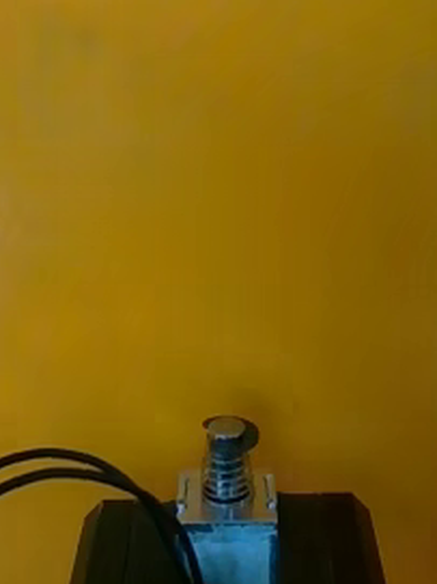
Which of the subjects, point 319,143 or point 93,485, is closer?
point 319,143

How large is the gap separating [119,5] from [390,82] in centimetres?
3.2

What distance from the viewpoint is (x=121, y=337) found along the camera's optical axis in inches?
4.41

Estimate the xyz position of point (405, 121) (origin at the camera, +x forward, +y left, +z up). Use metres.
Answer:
(0.097, -0.022, 0.020)

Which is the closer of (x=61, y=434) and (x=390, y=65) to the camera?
(x=390, y=65)

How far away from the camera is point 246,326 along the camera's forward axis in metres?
0.111

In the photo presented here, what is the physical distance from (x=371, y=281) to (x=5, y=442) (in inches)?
2.12

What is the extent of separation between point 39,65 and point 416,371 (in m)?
0.062

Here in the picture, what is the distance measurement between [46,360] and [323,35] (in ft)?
0.181

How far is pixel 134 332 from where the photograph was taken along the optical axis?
0.112 m

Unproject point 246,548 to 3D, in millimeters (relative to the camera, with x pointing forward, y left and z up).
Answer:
(102, -3, -28)

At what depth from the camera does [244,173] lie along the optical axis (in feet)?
0.330

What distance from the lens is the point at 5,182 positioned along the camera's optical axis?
102 millimetres

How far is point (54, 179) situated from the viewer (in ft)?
0.333

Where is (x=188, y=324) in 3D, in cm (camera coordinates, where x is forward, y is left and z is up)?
(11.1, 0.4, -0.4)

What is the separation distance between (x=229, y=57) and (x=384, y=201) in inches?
1.02

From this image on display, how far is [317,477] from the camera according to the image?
0.401 ft

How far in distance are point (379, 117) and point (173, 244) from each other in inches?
1.16

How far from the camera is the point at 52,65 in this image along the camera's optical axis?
9.5 cm

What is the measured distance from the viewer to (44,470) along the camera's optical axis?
0.403 feet
